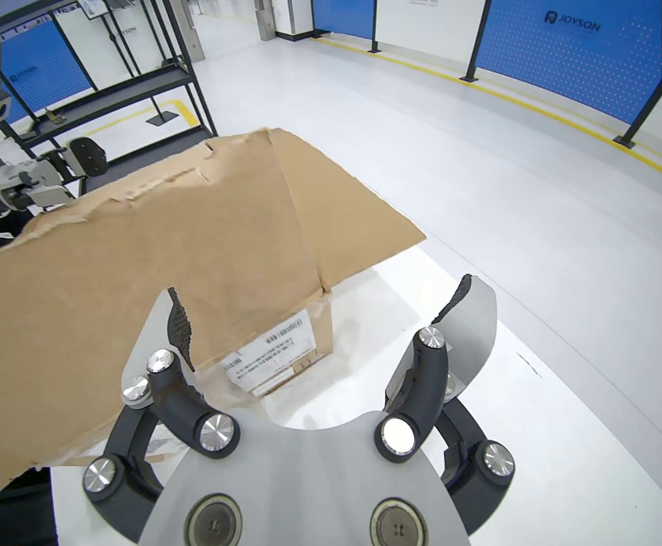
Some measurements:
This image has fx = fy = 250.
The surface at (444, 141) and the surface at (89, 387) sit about 213 cm from each other.
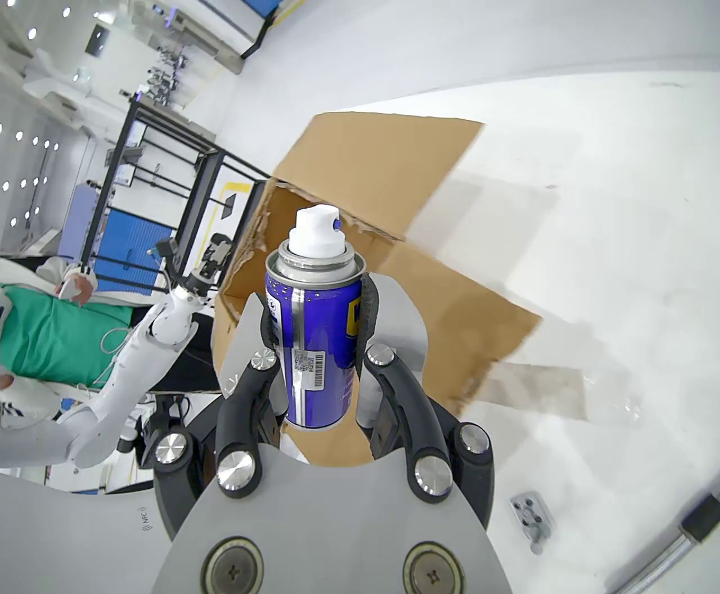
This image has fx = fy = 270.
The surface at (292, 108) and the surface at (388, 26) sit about 111 cm from each other.
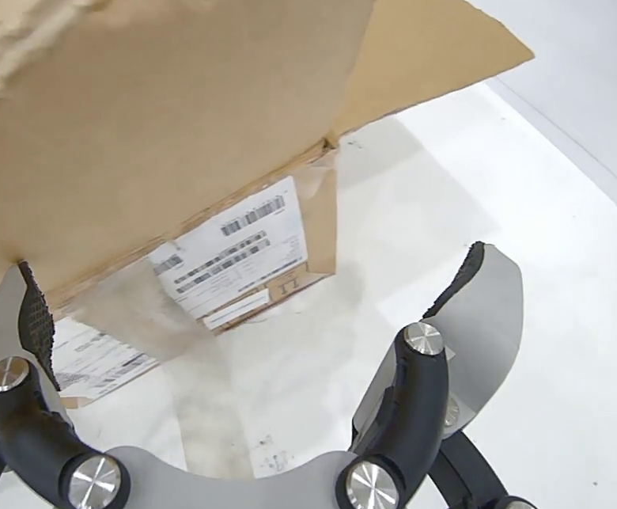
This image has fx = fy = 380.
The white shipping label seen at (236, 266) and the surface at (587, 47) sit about 149 cm from each other.
